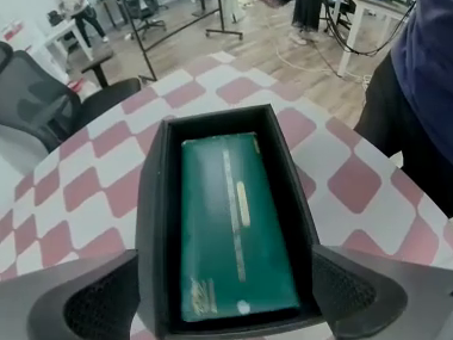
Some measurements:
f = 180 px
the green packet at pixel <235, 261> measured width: 7.4 cm.
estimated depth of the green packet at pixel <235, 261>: 11.4 cm.
